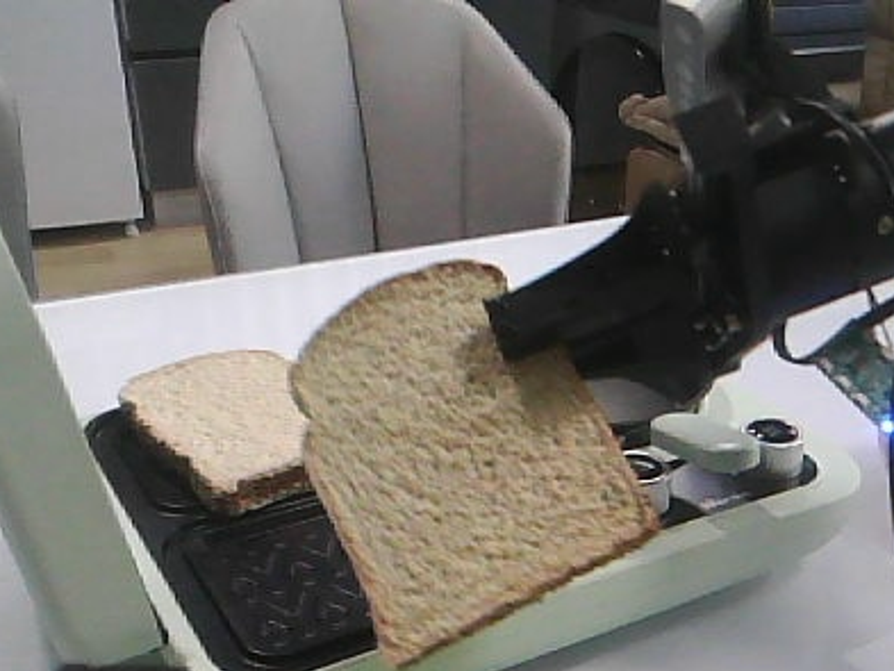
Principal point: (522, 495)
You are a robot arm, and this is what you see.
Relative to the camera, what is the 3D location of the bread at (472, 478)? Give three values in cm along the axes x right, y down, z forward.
(-1.7, -0.6, 37.6)
